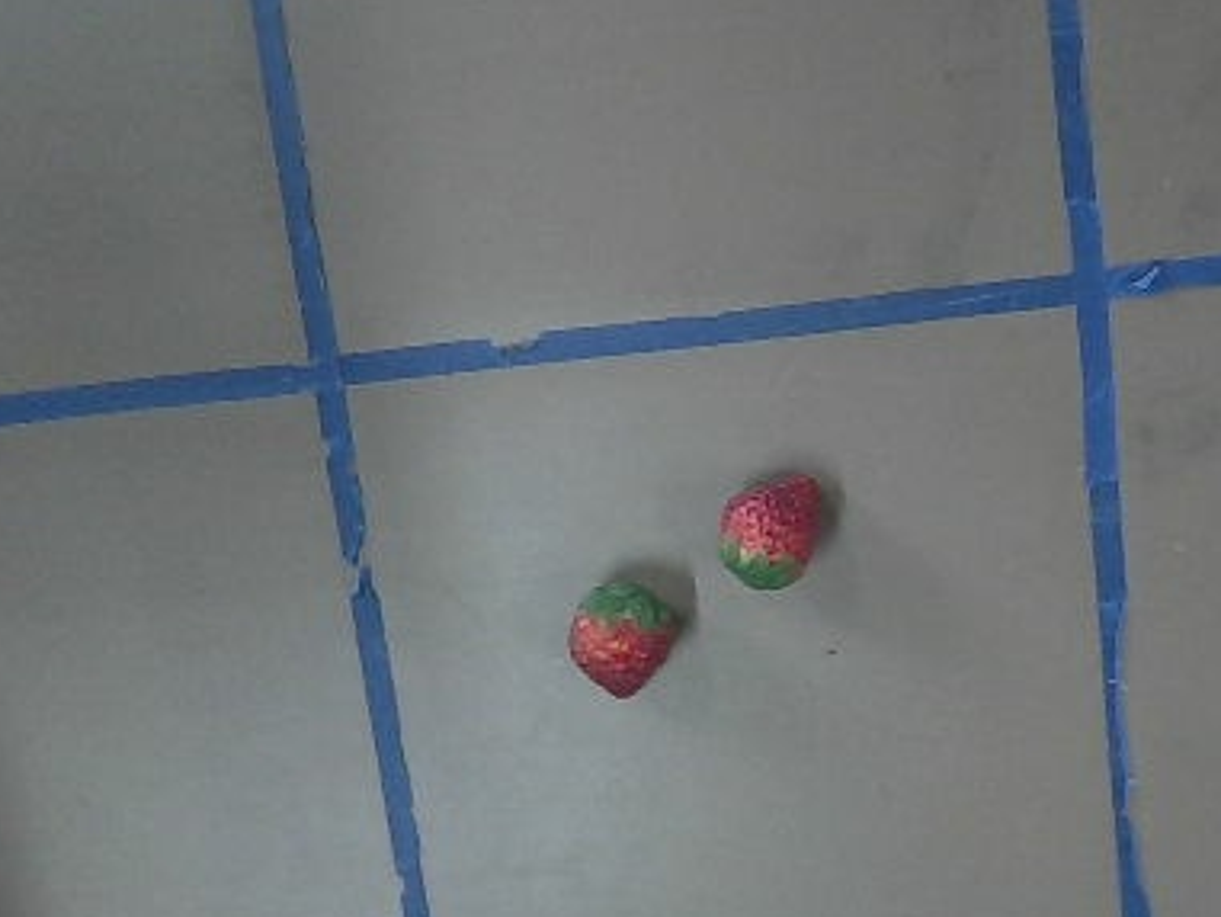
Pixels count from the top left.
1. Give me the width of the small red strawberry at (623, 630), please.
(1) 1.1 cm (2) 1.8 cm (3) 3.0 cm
3
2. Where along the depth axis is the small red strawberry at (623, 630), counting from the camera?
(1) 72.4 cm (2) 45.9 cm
2
